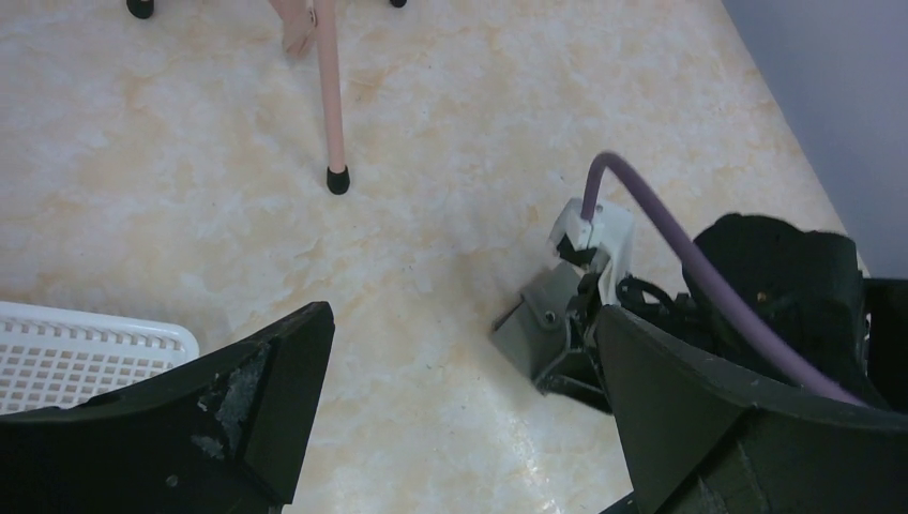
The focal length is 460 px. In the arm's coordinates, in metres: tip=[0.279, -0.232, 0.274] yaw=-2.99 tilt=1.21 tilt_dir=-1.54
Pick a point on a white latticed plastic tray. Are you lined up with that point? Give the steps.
White latticed plastic tray: pixel (77, 353)
Spot straight below the gripper: (371, 374)
Offset right in the image ≈ -0.208 m
Offset up in the image ≈ 0.009 m
Image right, in the arm's axes = (cos(yaw), sin(yaw)) = (cos(-2.99), sin(-2.99)) = (-0.989, -0.151)
Image up, in the arm's axes = (-sin(yaw), cos(yaw)) = (0.151, -0.989)
Move = offset right × image right + offset up × image up = -0.208 × (-0.989, -0.151) + 0.009 × (0.151, -0.989) = (0.207, 0.023) m
Target = tip + move = (0.279, -0.232) + (0.207, 0.023) = (0.486, -0.209) m
Distance to move = √(0.207² + 0.023²) = 0.208 m
Lined up (within 0.02 m)? 0.208 ≥ 0.02, so no
